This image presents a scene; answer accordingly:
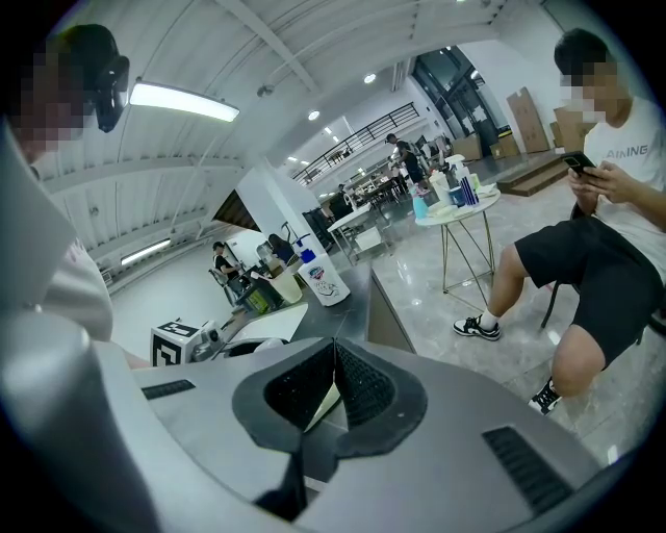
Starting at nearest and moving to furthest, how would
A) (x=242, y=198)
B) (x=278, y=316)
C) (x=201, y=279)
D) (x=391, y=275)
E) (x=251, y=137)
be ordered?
(x=278, y=316), (x=391, y=275), (x=251, y=137), (x=242, y=198), (x=201, y=279)

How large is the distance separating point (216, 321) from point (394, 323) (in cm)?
503.7

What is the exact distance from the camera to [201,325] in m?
3.261

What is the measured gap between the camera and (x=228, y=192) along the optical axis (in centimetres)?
296.8

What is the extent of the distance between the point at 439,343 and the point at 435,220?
730 mm

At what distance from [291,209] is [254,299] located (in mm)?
2363

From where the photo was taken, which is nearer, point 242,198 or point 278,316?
point 278,316

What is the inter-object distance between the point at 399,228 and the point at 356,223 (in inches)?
30.91

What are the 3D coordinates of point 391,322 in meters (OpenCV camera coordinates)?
(0.166, 0.181, 0.430)

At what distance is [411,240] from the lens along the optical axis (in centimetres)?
227.2

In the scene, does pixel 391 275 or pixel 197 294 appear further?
pixel 197 294

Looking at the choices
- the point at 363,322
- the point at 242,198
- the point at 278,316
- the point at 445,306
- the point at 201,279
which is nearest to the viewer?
the point at 363,322

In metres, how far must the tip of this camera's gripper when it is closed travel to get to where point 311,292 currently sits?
0.426

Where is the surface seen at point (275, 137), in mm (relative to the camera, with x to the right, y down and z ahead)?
(-1084, -2213, 2276)

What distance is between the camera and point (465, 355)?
0.626m

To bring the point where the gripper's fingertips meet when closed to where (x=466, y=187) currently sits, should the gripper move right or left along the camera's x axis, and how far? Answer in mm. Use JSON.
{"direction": "right", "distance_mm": 595}

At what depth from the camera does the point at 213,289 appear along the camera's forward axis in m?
3.883

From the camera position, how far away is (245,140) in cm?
205.5

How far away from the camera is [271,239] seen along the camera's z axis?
272.9cm

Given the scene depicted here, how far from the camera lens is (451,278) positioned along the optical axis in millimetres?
1168

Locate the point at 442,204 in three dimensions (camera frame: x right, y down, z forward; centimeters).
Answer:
(59.9, -31.6, 74.6)

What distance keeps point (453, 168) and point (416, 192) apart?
24.8 cm

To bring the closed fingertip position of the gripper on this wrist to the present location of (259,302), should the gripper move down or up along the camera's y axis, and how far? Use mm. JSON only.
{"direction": "down", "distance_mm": 124}

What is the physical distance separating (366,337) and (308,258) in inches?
7.73

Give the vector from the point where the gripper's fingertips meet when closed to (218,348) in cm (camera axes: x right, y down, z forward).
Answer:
(-17.8, 8.4, 8.6)

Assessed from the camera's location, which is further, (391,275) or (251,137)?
(251,137)

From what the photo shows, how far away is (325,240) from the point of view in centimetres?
361.7
